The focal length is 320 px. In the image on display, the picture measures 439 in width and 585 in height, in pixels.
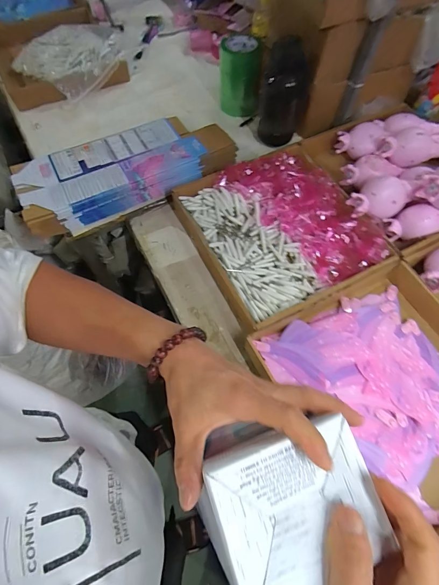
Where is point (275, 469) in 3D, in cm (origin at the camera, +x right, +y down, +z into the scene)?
(3.8, 11.9, 21.4)

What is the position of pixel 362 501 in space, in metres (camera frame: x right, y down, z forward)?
(0.098, 0.143, 0.216)

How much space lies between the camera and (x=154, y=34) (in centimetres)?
106.5

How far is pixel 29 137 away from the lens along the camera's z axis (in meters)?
0.90

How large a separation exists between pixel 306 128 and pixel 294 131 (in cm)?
3.8

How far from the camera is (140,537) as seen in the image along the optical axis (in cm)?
30.6

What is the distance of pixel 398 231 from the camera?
683 mm

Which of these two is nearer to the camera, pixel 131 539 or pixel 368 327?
pixel 131 539

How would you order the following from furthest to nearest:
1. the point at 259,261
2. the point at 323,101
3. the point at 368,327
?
the point at 323,101 > the point at 259,261 > the point at 368,327

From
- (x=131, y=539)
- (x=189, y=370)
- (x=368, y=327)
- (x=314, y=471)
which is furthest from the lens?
(x=368, y=327)

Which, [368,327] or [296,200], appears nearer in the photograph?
[368,327]

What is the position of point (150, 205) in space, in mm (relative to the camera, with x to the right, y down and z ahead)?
(-165, -210, 764)

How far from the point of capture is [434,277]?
2.023 ft

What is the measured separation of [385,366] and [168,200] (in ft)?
1.92

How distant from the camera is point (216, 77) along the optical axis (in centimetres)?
95.5

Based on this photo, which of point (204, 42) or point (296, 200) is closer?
point (296, 200)

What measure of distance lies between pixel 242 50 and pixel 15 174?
2.083ft

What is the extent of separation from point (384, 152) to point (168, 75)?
684mm

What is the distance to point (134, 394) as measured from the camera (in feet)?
4.03

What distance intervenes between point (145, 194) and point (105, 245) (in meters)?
0.18

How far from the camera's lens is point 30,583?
0.667ft

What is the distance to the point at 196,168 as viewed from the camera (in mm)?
758

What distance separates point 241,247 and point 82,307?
44.6 cm
